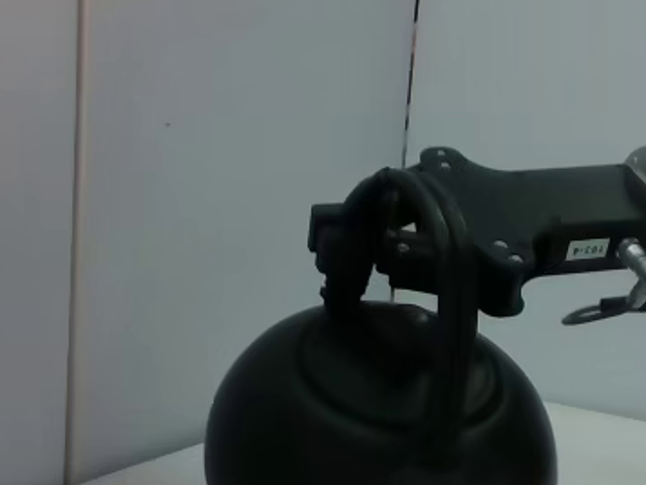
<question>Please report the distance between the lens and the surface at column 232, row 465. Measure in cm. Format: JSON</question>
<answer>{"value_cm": 36.8}</answer>
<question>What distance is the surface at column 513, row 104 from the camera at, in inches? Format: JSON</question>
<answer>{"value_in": 35.9}</answer>
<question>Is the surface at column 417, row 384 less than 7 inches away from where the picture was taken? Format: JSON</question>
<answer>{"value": false}</answer>
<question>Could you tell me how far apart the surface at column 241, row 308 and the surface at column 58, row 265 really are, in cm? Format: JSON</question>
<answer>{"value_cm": 18.2}</answer>
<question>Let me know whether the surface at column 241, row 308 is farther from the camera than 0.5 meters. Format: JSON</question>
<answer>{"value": true}</answer>
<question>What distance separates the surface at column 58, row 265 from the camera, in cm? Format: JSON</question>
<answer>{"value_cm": 61.0}</answer>
